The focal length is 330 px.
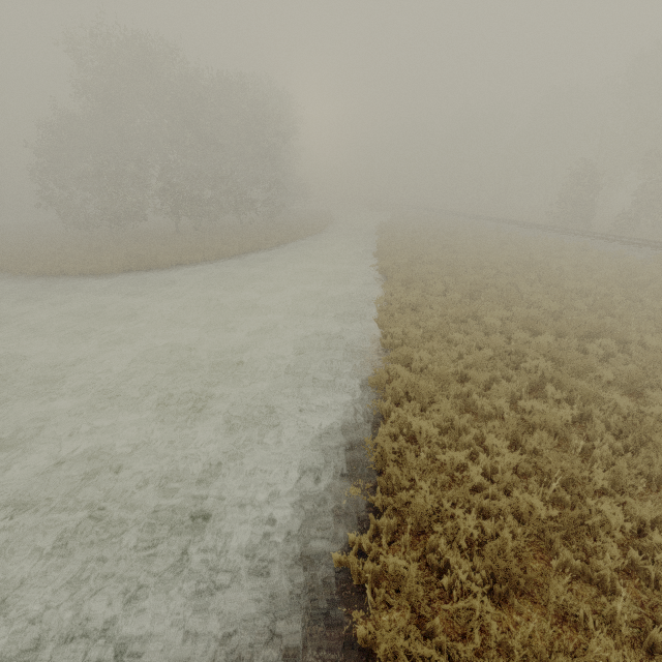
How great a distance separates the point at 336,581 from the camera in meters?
4.41

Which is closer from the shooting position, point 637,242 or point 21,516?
point 21,516

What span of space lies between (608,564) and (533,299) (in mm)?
10580

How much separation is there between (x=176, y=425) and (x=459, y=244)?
22.0 m

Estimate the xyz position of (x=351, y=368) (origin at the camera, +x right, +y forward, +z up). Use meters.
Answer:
(0.58, 9.57, -1.09)

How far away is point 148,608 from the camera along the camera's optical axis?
435 cm

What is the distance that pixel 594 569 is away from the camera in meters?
4.22

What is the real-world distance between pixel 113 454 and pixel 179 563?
3.32 metres

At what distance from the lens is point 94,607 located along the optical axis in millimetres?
4414

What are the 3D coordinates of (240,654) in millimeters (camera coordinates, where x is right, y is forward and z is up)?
(-1046, 3826, -3736)

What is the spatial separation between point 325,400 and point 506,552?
4.79 metres

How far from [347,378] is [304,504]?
4022 millimetres

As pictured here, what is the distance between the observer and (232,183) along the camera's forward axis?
31766 millimetres

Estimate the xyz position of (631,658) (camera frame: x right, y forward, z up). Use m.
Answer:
(2.85, 3.14, -3.10)

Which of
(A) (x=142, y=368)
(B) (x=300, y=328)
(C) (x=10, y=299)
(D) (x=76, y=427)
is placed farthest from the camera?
(C) (x=10, y=299)

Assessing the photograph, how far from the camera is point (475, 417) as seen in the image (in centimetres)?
730

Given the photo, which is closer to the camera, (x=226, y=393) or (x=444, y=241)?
(x=226, y=393)

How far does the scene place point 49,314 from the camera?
14.7m

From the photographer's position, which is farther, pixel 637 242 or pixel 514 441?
pixel 637 242

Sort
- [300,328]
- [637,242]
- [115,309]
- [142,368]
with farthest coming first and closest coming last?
[637,242] → [115,309] → [300,328] → [142,368]

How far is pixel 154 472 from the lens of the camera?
6.54 m

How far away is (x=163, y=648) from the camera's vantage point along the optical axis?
396 cm
